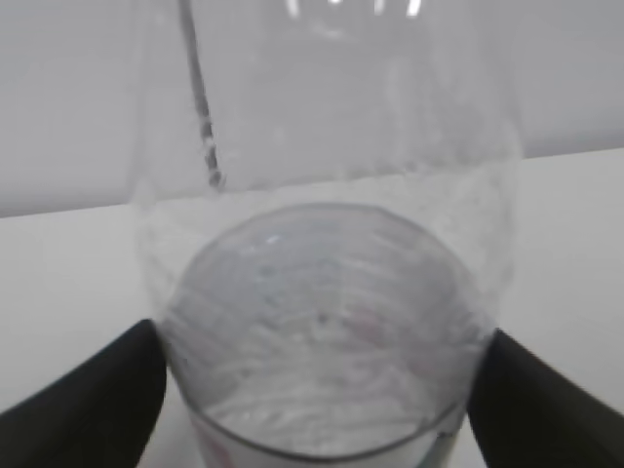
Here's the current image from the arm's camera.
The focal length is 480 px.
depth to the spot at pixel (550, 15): 32.4 cm
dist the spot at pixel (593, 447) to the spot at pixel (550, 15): 32.8 cm
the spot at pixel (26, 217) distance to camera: 32.7 cm
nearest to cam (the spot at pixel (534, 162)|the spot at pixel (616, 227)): the spot at pixel (616, 227)
